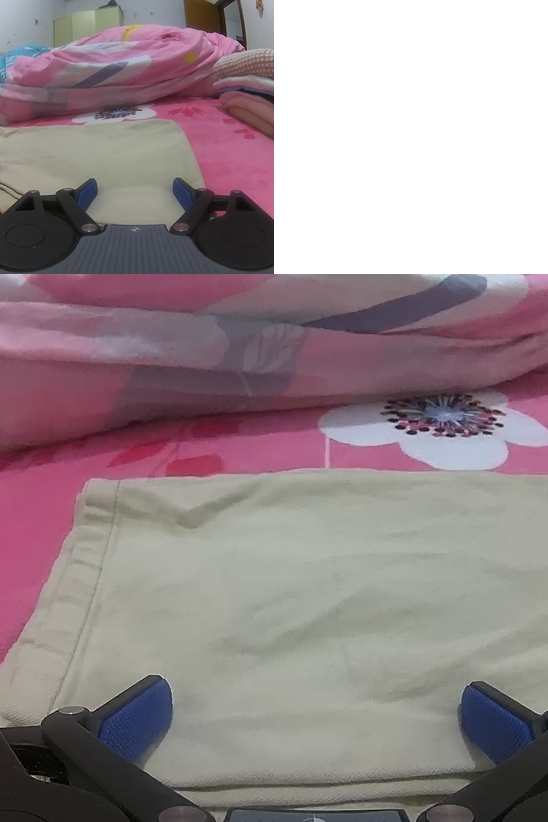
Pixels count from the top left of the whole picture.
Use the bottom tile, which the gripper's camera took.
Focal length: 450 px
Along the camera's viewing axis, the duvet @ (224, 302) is 34.3 cm out.
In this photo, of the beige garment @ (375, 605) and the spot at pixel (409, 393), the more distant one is the spot at pixel (409, 393).
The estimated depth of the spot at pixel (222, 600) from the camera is 19.0 cm.
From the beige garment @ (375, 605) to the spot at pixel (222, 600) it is 6.4 cm.
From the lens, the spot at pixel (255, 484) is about 25.1 cm away.
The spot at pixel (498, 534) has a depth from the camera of 21.8 cm.
